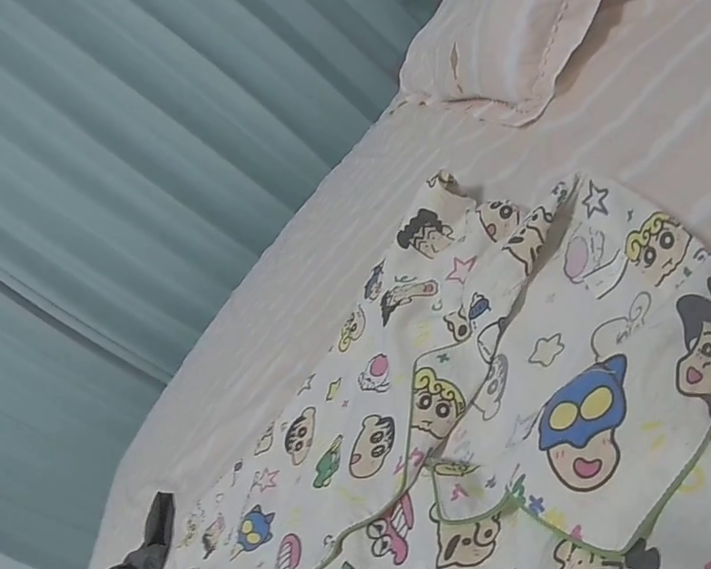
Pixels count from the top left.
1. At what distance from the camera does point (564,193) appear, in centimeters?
Roughly 28.7 centimeters.
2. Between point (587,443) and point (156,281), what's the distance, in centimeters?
~177.1 centimeters
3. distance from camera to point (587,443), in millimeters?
It's 159 millimeters away.
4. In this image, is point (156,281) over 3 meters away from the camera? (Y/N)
N
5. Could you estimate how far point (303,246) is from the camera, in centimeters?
I'd say 98.2 centimeters.
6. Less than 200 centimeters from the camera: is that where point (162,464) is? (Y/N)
Y
